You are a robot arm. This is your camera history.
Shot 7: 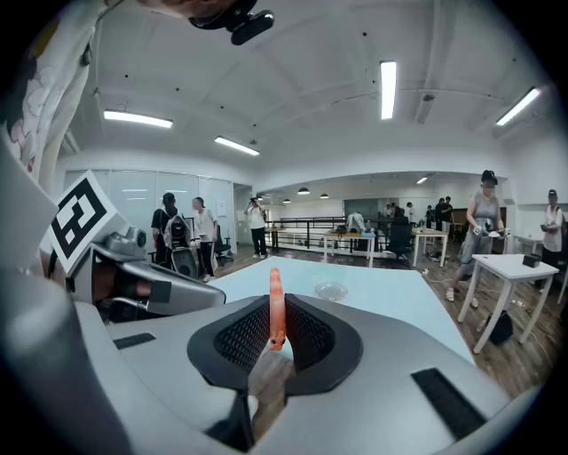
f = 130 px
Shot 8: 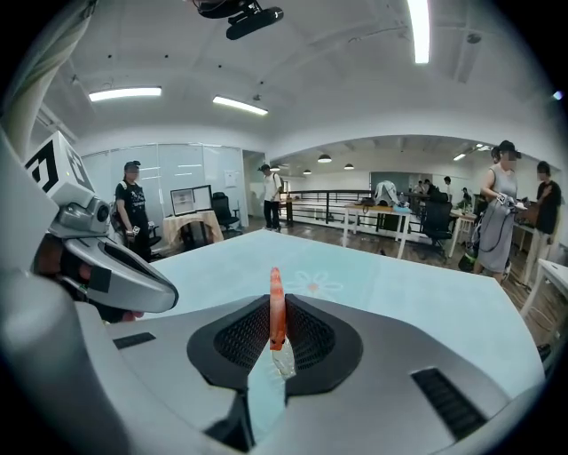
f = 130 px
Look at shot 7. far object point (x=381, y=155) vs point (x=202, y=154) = point (x=202, y=154)
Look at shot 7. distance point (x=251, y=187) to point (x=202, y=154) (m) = 1.84
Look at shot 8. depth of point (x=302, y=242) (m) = 0.62
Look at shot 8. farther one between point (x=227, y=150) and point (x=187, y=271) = point (x=227, y=150)
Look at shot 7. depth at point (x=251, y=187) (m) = 4.37
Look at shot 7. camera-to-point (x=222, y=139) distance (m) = 2.23
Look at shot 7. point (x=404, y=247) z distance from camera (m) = 2.10
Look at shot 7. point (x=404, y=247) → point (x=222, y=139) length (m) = 4.14
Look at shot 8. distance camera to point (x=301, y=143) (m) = 3.07
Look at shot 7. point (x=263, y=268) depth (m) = 0.95
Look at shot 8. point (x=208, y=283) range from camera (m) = 0.35
